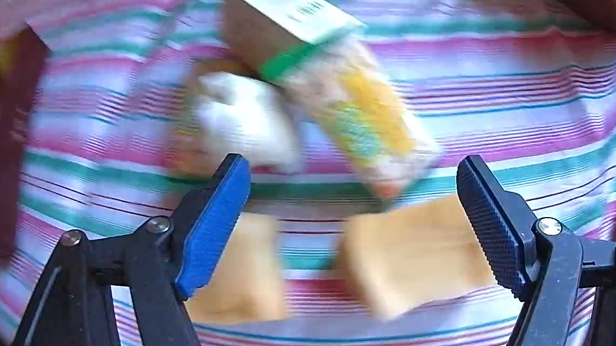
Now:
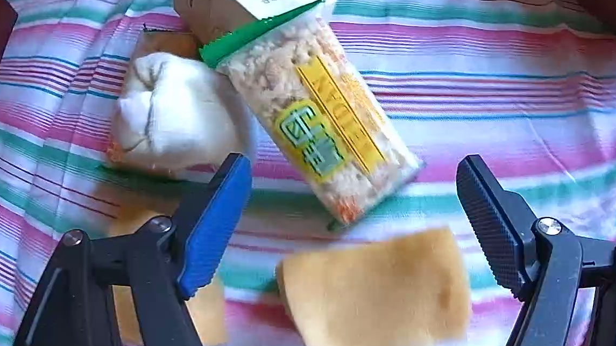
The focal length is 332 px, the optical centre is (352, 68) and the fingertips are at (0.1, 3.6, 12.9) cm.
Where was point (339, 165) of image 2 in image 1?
[379, 152]
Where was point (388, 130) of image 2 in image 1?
[413, 125]
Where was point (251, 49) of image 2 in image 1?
[301, 65]
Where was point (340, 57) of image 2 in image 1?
[372, 67]
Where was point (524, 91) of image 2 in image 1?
[524, 86]
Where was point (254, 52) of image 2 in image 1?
[304, 68]
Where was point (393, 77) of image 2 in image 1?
[412, 84]
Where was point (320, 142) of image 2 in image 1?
[364, 135]
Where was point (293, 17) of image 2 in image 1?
[331, 39]
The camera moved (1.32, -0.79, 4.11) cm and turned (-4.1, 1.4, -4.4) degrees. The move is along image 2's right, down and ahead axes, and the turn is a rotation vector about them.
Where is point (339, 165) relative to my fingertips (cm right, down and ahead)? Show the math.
Same point in image 1: (379, 152)
Lens distortion: small
Corrected for the turn = (379, 152) rotated by (4.1, -1.4, 4.4) degrees = (365, 129)
Shift in y = 129 - 165 = -36 px
Pixels from centre = 129 - 68 = 61 px
Depth = (focal length * move down - pixels from centre * move ahead) / shift = (332 * (-0.79) - 61 * 4.11) / (-36) = (-262.28 - 250.71) / (-36) = -512.99 / (-36) = 14.2 cm
Right of the camera ~ -0.6 cm
Down from the camera ~ 4.3 cm
From the fingertips = (right, down, depth) - fingertips = (-0.6, 4.3, 14.2) - (0.1, 3.6, 12.9) = (-0.7, 0.7, 1.3) cm
If I closed now, would that point be between the fingertips? maybe
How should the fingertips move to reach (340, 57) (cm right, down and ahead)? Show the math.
Same point in image 1: (372, 67)
Lens distortion: small
Corrected for the turn = (372, 67) rotated by (4.1, -1.4, 4.4) degrees = (365, 44)
Shift in x = 365 - 340 = 25 px
Pixels from centre = 365 - 352 = 13 px
Depth = (focal length * move right - pixels from centre * move ahead) / shift = (332 * 1.32 - 13 * 4.11) / 25 = (438.24 - 53.43) / 25 = 384.81 / 25 = 15.4 cm
Right of the camera = (x - centre x) * depth / focal length = (340 - 352) * 15.4 / 332 = -0.6 cm
Down from the camera = (y - centre y) * depth / focal length = (57 - 68) * 15.4 / 332 = -0.5 cm
From the fingertips = (right, down, depth) - fingertips = (-0.6, -0.5, 15.4) - (0.1, 3.6, 12.9) = (-0.7, -4.1, 2.5) cm
If I closed now, would that point be between the fingertips? no
